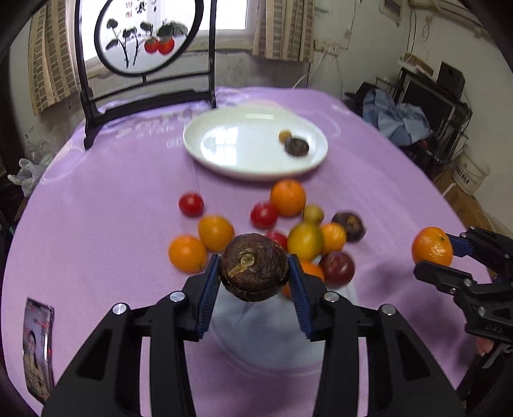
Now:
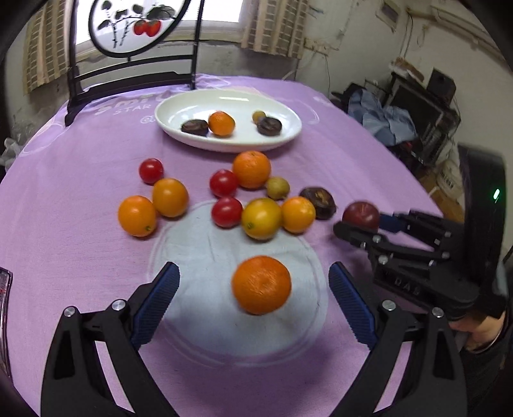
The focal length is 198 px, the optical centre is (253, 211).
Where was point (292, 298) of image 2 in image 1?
hidden
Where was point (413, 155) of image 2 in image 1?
[428, 154]
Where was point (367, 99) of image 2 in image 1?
[380, 98]
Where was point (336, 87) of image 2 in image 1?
[349, 87]
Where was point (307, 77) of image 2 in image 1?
[320, 80]
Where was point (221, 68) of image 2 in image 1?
[234, 76]
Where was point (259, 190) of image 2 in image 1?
[296, 217]
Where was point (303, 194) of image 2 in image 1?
[336, 219]
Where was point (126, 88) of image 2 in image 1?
[144, 108]
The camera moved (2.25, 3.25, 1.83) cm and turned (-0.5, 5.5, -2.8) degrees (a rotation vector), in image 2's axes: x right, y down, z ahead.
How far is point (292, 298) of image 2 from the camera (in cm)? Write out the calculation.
Match in image 1: hidden, so can't triangulate
Depth by eye ≈ 15.5 cm
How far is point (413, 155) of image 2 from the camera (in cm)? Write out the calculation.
Match in image 1: (428, 154)
Lens distortion: too large to triangulate
Depth by eye ≈ 72.9 cm
